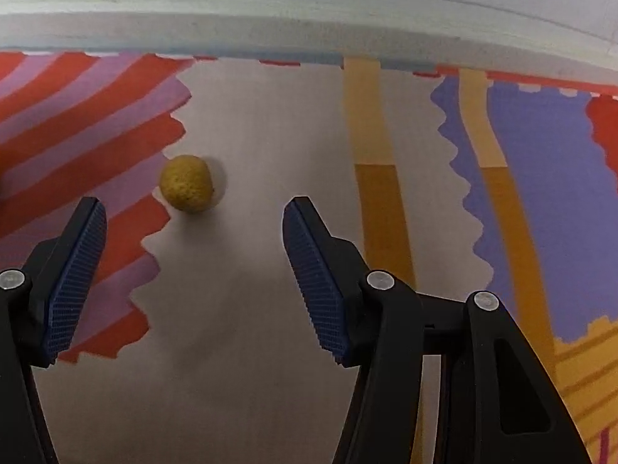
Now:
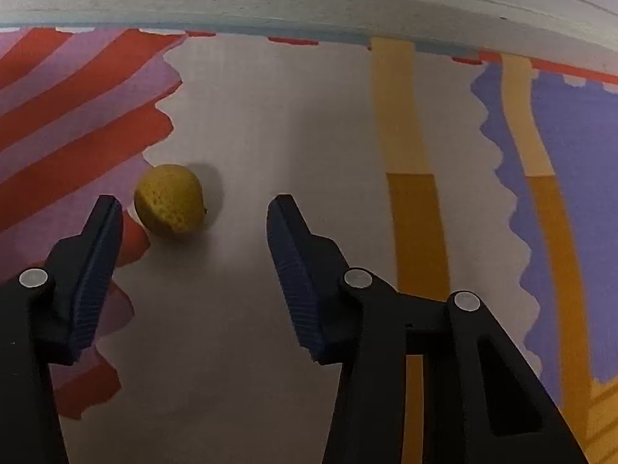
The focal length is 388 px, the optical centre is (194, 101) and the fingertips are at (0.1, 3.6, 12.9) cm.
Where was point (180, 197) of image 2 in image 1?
[195, 176]
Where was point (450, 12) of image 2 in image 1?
[410, 35]
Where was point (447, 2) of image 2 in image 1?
[408, 27]
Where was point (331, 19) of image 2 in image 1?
[311, 43]
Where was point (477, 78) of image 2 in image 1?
[436, 88]
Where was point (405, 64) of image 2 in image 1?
[373, 79]
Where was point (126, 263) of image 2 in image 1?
[151, 232]
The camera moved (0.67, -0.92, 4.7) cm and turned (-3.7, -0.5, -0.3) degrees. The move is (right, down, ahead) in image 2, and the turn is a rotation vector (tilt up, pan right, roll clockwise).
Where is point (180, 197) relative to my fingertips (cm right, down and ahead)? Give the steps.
Same point in image 1: (195, 176)
Lens distortion: small
Corrected for the turn = (195, 176) rotated by (3.7, 0.5, 0.3) degrees = (198, 150)
Shift in y = 150 - 197 = -47 px
Pixels from centre = 150 - 101 = 49 px
Depth = (focal length × move down - pixels from centre × move ahead) / shift = (388 × (-0.92) - 49 × 4.7) / (-47) = (-356.96 - 230.3) / (-47) = -587.26 / (-47) = 12.5 cm
Right of the camera = (x - centre x) × depth / focal length = (180 - 194) × 12.5 / 388 = -0.5 cm
Down from the camera = (y - centre y) × depth / focal length = (197 - 101) × 12.5 / 388 = 3.1 cm
Offset = (right, down, depth) - fingertips = (-0.5, 3.1, 12.5) - (0.1, 3.6, 12.9) = (-0.6, -0.5, -0.4) cm
Between the fingers? yes
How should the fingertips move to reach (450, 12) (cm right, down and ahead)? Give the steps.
Same point in image 1: (410, 35)
Lens distortion: too large to triangulate
Estimated depth ≈ 16.8 cm
Right of the camera ≈ 13.5 cm
Down from the camera ≈ -4.6 cm
Offset = (right, down, depth) - fingertips = (13.5, -4.6, 16.8) - (0.1, 3.6, 12.9) = (13.4, -8.2, 3.9) cm
Between the fingers? no
